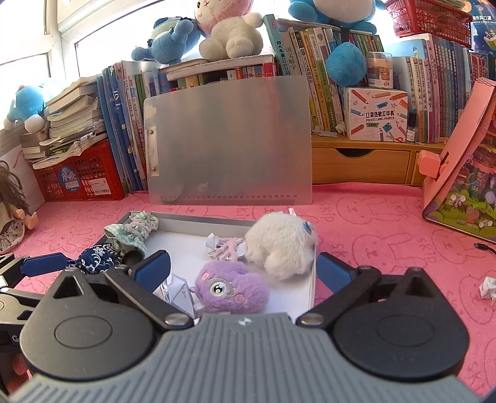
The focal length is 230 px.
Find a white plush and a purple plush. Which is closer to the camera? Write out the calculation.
White plush: at (281, 245), depth ≈ 23.7 cm
Purple plush: at (232, 287), depth ≈ 20.8 cm
Comparison: 20.8 < 23.7
Closer: purple plush
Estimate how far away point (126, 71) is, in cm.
36.0
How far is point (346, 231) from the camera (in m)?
0.307
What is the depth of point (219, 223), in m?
0.313
